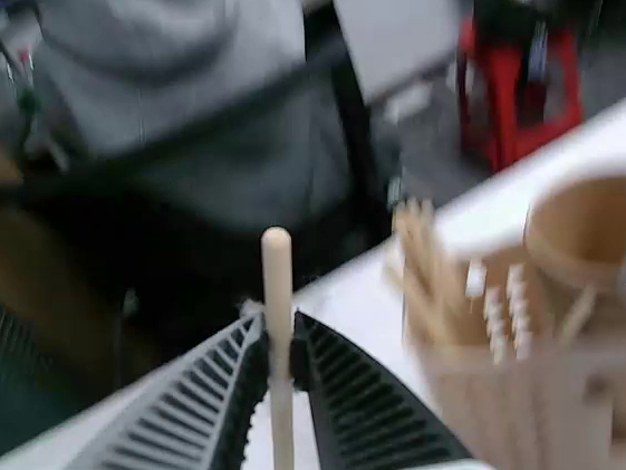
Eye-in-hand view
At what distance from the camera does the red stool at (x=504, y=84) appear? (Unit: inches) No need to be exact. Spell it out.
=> Fifty-eight inches.
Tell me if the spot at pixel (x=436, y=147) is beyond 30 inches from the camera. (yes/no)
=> Yes.
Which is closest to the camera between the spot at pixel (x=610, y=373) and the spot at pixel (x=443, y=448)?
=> The spot at pixel (x=443, y=448).
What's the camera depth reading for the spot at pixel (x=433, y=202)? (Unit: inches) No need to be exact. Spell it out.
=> Sixty-five inches.
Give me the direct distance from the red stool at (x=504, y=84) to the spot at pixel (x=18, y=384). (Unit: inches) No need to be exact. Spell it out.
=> Fifty-six inches.
